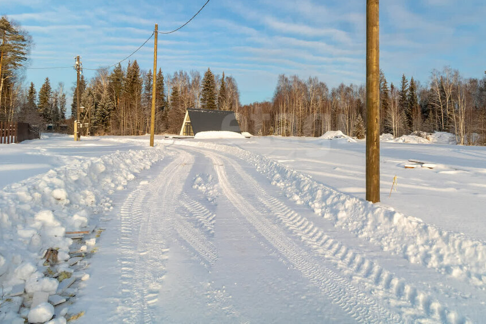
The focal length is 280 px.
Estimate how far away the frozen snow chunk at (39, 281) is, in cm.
281.6
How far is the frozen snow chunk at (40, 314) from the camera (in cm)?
241.8
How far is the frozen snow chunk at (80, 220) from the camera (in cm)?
470.7
